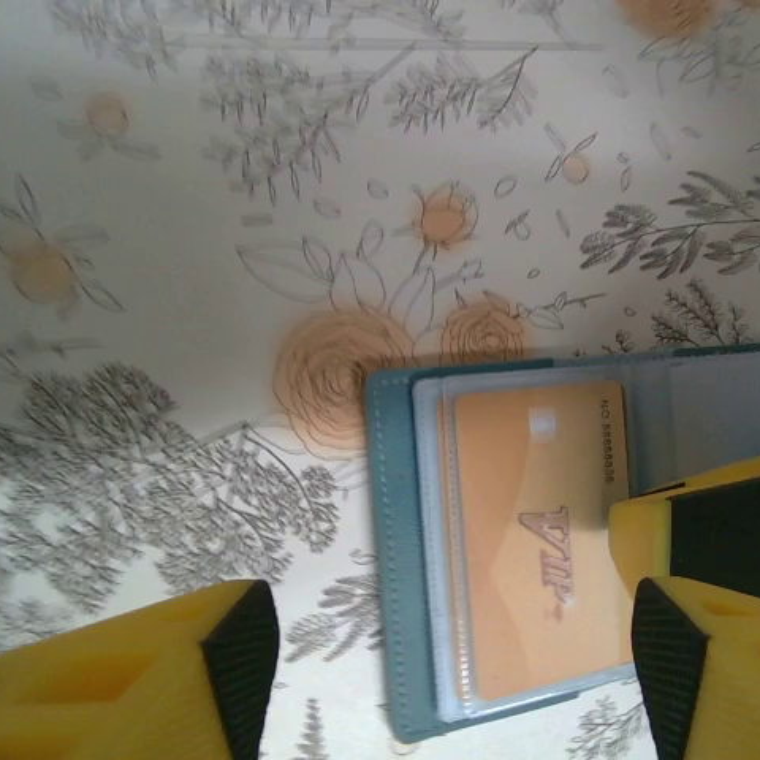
the smooth tan-orange card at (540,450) along-axis offset from the jaw tips ... 8 cm
the smooth tan-orange card lateral offset relative to the gripper ... 3 cm right
